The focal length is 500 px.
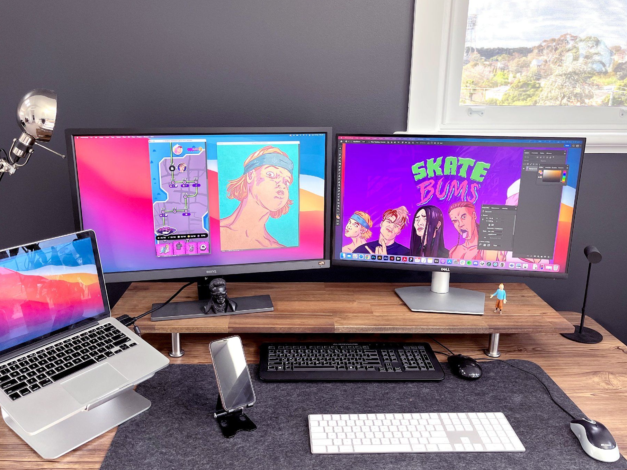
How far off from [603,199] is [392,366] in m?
0.96

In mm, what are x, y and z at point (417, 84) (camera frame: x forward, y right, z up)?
(1494, 310, 448)

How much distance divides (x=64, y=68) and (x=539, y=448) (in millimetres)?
1545

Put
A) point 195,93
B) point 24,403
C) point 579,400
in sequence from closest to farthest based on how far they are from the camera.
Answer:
1. point 24,403
2. point 579,400
3. point 195,93

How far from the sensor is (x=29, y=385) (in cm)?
100

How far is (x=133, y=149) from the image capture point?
123cm

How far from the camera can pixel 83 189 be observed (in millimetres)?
1221

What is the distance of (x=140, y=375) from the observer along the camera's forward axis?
106 cm

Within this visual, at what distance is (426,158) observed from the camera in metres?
1.30

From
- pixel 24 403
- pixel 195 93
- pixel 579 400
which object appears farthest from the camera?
pixel 195 93

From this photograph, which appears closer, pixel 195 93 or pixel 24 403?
pixel 24 403

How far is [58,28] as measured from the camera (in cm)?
144

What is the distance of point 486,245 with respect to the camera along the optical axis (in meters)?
1.33

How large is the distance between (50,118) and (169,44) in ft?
1.58

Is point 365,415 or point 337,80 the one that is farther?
point 337,80

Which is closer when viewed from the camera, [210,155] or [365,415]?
[365,415]

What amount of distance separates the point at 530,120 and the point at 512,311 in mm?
641

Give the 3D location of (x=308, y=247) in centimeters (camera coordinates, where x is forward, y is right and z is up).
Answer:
(140, -1, -3)

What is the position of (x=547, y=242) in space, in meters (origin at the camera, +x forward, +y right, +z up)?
(1.30, 0.61, -0.02)

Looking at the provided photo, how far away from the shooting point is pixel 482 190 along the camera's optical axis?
1.30 metres

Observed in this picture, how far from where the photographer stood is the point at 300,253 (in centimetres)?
140

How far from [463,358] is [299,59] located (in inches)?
37.4

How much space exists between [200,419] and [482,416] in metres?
0.59
